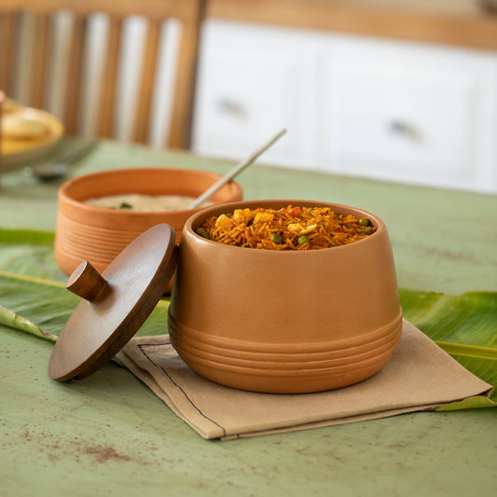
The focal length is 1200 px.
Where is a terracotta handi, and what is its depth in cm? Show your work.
Location: (284, 310)
Endpoints: (171, 306), (400, 311)
Size in the image = √((400 − 171)² + (311 − 306)²) = 229 px
Actual size ≈ 16.8 cm
Depth = focal length × actual size ÷ size in the image = 1200 × 16.8 ÷ 229 = 88.0 cm
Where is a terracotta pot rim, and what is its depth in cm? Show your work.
Location: (283, 202)
Endpoints: (185, 225), (384, 227)
Size in the image = √((384 − 185)² + (227 − 225)²) = 199 px
Actual size ≈ 15.7 cm
Depth = focal length × actual size ÷ size in the image = 1200 × 15.7 ÷ 199 = 94.7 cm
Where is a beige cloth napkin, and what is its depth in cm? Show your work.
Location: (302, 410)
Endpoints: (137, 377), (490, 385)
Size in the image = √((490 − 137)² + (385 − 377)²) = 353 px
Actual size ≈ 26.6 cm
Depth = focal length × actual size ÷ size in the image = 1200 × 26.6 ÷ 353 = 90.4 cm
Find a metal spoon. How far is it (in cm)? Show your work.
Location: (234, 172)
Endpoints: (188, 208), (285, 130)
Size in the image = √((285 − 188)² + (208 − 130)²) = 124 px
Actual size ≈ 11.8 cm
Depth = focal length × actual size ÷ size in the image = 1200 × 11.8 ÷ 124 = 114.2 cm
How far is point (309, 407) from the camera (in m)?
0.884
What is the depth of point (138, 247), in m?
0.930
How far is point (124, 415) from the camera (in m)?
0.886
